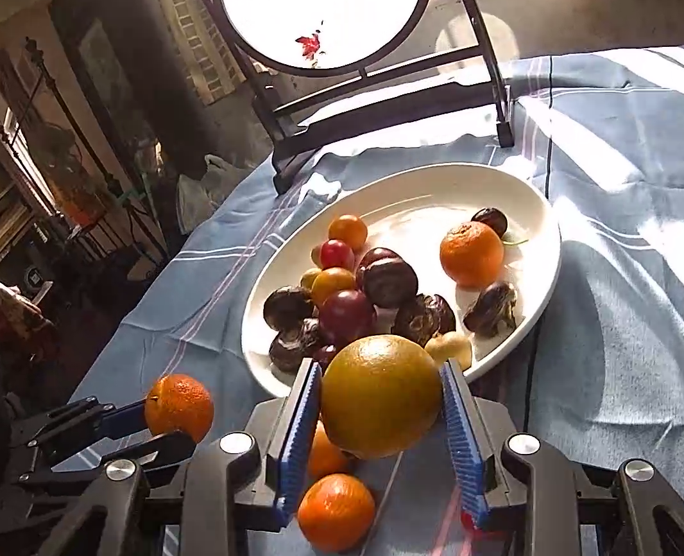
larger camera distance point column 316, row 519 or point column 493, row 40: point column 493, row 40
depth gap point column 266, row 553 vs point column 289, row 434: 11 centimeters
depth to point column 303, row 353: 27 centimeters
estimated depth of point column 162, row 95: 146 centimeters
depth of point column 534, row 71: 50 centimeters
